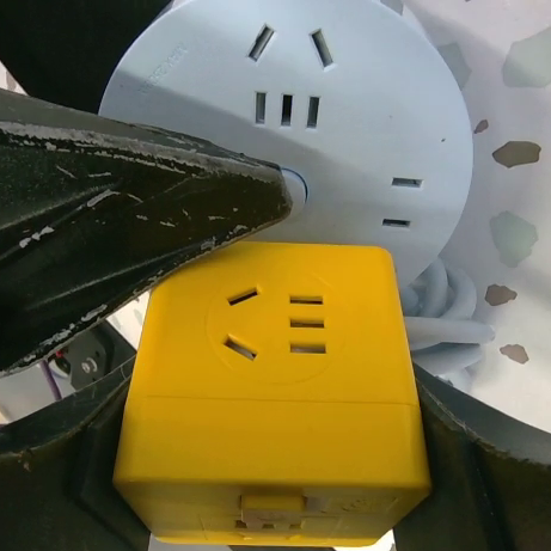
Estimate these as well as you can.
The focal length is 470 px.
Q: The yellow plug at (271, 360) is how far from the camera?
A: 97 millimeters
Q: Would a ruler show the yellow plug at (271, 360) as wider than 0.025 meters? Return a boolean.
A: True
